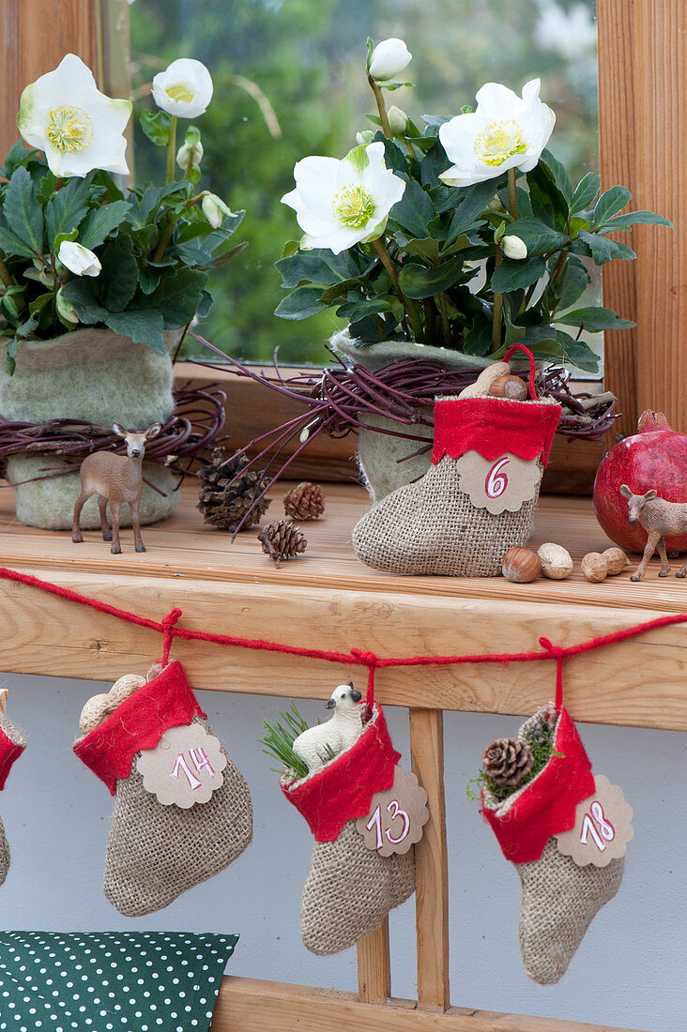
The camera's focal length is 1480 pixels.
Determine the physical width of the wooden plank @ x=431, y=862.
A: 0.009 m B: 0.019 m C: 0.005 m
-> B
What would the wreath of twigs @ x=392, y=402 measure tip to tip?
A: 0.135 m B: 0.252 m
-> B
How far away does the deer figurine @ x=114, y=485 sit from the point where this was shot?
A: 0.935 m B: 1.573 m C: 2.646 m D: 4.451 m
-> A
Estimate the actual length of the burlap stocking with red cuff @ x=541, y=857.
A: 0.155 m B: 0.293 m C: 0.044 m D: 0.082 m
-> A
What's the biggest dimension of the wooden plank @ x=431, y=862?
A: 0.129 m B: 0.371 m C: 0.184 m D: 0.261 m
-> C
